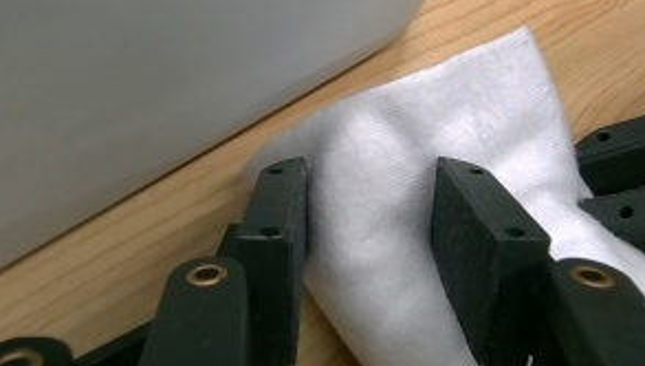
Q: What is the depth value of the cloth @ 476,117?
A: 15.2cm
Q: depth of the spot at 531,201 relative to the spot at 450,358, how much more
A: 3.5cm
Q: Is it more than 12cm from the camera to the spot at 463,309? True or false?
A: false
